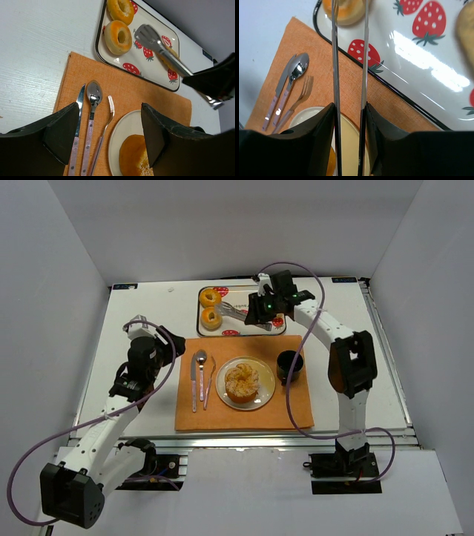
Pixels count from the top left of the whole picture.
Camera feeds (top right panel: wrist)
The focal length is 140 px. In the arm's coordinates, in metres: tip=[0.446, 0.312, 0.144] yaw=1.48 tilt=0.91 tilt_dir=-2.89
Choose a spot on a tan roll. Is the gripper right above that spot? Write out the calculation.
Tan roll: at (467, 22)
Spot straight below the gripper: (377, 97)
Offset right in the image ≈ 0.118 m
Offset up in the image ≈ 0.099 m
Image right, in the arm's axes = (cos(yaw), sin(yaw)) = (cos(1.48), sin(1.48)) = (0.091, 0.996)
Image up, in the arm's axes = (-sin(yaw), cos(yaw)) = (-0.996, 0.091)
Move = offset right · image right + offset up · image up = 0.118 · (0.091, 0.996) + 0.099 · (-0.996, 0.091) = (-0.088, 0.127) m
Target = tip + move = (0.446, 0.312) + (-0.088, 0.127) = (0.358, 0.439) m
Length of the move = √((-0.088)² + 0.127²) = 0.155 m
Lined up (within 0.02 m)? 0.155 ≥ 0.02, so no
